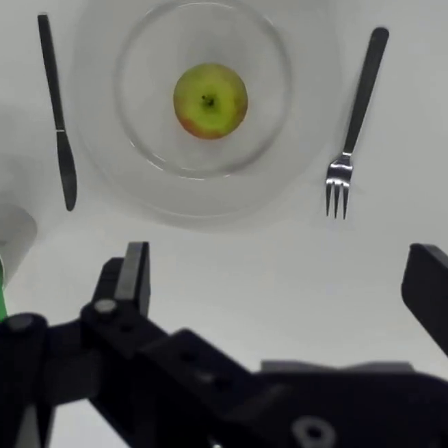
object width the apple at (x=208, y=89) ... 0.07 meters
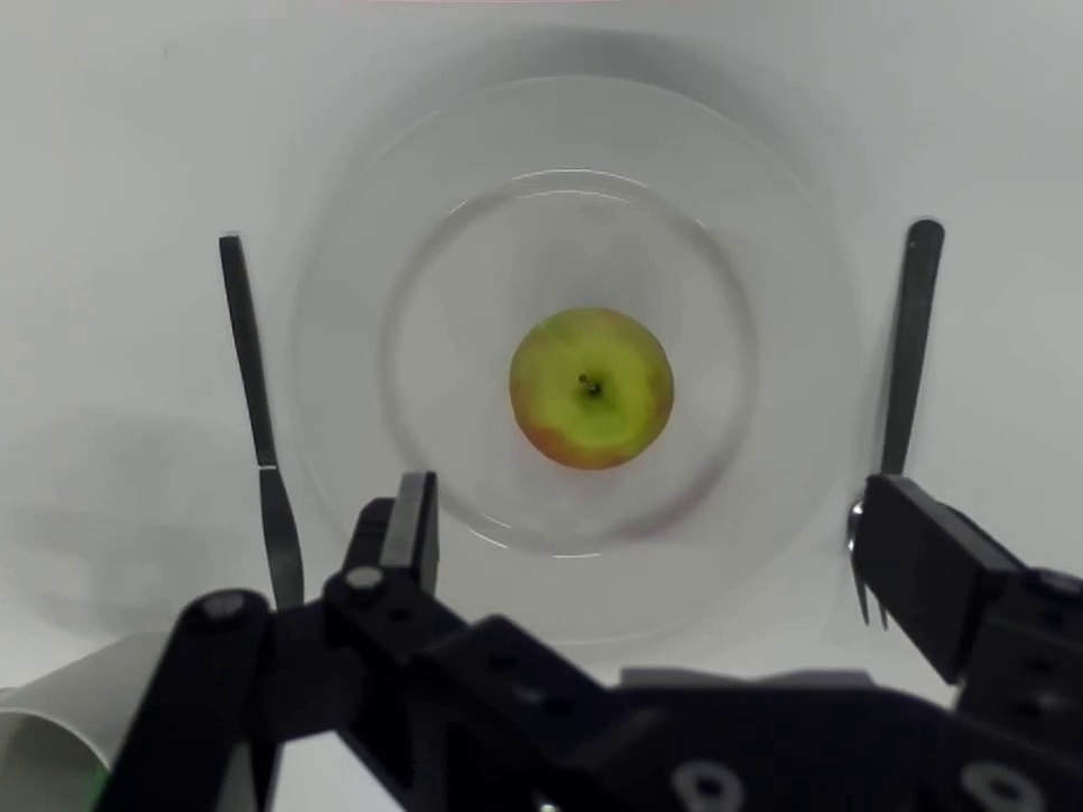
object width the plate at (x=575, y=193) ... 0.26 meters
